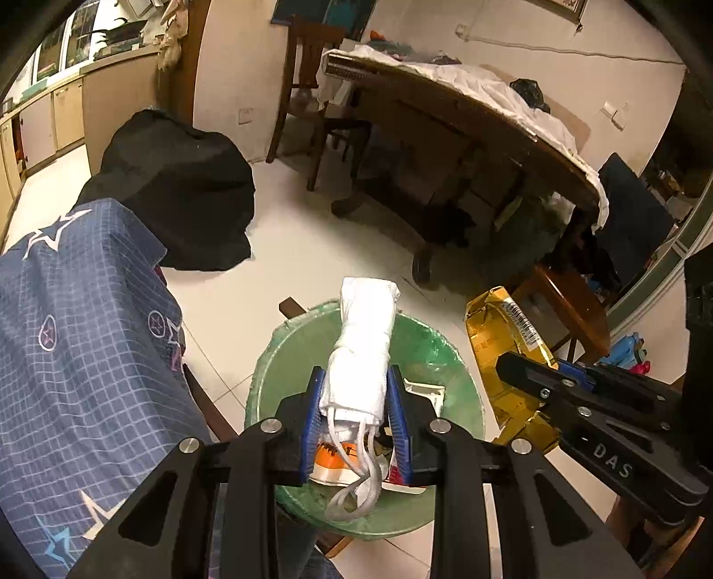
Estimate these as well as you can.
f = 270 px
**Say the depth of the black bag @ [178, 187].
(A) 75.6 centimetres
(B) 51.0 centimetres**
(A)

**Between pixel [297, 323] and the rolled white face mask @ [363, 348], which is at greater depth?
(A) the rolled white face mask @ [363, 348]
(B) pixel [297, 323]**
(B)

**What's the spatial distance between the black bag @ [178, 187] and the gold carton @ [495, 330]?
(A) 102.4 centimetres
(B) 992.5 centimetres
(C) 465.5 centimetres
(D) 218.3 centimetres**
(A)

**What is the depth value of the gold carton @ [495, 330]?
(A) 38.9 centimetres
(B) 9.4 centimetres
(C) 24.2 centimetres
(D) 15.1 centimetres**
(D)

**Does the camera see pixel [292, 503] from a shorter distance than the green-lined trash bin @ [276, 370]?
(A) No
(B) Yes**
(B)

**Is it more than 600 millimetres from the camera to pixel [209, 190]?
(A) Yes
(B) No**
(A)

